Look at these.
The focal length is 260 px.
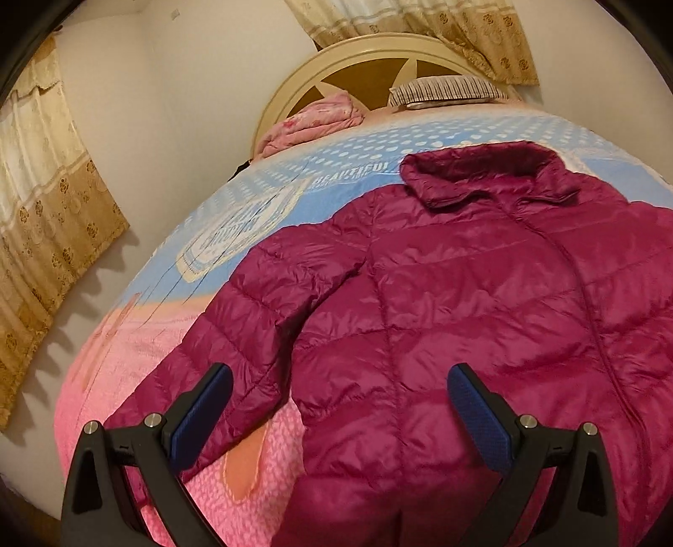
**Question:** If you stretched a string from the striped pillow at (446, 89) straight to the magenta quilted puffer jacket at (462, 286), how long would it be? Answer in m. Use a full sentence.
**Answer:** The segment joining the striped pillow at (446, 89) and the magenta quilted puffer jacket at (462, 286) has a length of 1.315 m.

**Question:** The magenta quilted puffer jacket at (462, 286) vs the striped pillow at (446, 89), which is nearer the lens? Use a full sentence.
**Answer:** Of the magenta quilted puffer jacket at (462, 286) and the striped pillow at (446, 89), the lower depth value goes to the magenta quilted puffer jacket.

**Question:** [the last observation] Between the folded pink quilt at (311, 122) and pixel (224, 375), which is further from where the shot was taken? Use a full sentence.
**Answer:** Between pixel (224, 375) and the folded pink quilt at (311, 122), the one lying at greater depth is the folded pink quilt at (311, 122).

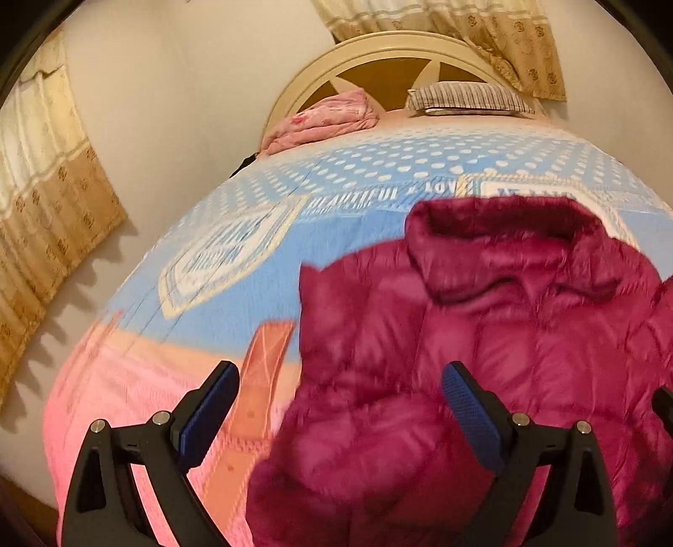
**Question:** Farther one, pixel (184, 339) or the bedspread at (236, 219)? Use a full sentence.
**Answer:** Between the bedspread at (236, 219) and pixel (184, 339), the one that lies farther from the camera is the bedspread at (236, 219).

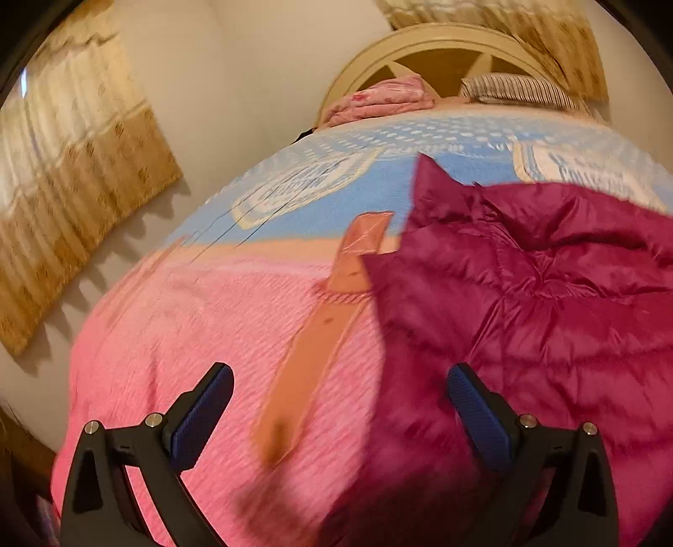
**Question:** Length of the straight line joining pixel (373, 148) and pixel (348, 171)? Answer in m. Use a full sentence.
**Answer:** Measured point to point, pixel (373, 148) and pixel (348, 171) are 0.157 m apart.

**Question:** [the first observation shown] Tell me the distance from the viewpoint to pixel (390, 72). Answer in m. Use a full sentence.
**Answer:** Pixel (390, 72) is at a depth of 1.113 m.

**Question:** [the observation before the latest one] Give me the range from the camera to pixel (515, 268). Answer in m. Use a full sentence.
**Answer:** Pixel (515, 268) appears at a camera distance of 0.210 m.

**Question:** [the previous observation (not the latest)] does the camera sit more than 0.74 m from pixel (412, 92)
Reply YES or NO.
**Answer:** YES.

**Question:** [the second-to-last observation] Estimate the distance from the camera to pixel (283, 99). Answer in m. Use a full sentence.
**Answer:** In camera coordinates, pixel (283, 99) has a depth of 1.293 m.

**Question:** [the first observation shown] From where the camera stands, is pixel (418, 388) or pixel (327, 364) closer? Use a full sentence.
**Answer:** Of pixel (418, 388) and pixel (327, 364), the camera is closer to pixel (418, 388).

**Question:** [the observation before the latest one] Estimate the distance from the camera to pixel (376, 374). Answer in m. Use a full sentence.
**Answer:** Seen from the camera, pixel (376, 374) lies at a depth of 0.167 m.

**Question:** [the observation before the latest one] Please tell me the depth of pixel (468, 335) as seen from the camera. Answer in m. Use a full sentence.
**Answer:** The estimated depth of pixel (468, 335) from the camera is 0.171 m.

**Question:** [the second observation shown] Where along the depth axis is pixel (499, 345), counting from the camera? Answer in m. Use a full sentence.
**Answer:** Pixel (499, 345) is at a depth of 0.158 m.

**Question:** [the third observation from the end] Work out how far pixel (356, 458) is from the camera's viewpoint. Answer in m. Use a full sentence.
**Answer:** Pixel (356, 458) is at a depth of 0.115 m.

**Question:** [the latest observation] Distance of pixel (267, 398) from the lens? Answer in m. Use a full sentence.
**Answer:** Judging by eye, pixel (267, 398) is 0.153 m from the camera.

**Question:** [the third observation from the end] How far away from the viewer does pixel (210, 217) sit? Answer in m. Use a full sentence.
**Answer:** Pixel (210, 217) lies at roughly 0.660 m from the camera.

